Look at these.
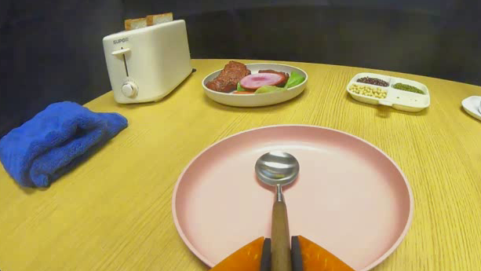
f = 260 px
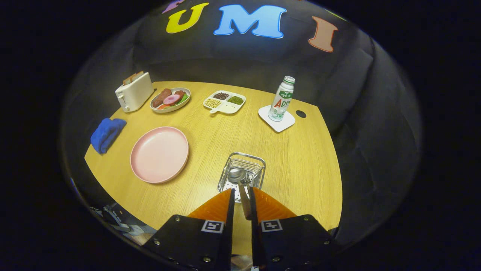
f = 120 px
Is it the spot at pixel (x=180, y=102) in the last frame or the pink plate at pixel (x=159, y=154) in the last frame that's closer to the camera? The pink plate at pixel (x=159, y=154) in the last frame.
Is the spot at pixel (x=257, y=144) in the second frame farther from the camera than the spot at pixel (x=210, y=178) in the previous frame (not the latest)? Yes.
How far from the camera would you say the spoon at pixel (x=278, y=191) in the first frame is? 21.9 cm.
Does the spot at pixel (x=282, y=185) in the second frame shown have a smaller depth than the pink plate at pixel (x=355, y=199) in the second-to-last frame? No.
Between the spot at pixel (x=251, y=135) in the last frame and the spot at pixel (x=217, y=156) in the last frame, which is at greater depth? The spot at pixel (x=251, y=135) in the last frame.
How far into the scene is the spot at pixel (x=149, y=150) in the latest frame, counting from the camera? 32.3 cm.
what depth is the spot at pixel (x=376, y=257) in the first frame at 14.8 cm.
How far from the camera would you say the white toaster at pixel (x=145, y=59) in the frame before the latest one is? 46.5 cm.
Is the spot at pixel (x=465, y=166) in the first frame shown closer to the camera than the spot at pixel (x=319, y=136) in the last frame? Yes.
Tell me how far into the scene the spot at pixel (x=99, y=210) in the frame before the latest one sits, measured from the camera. 25.7 cm.
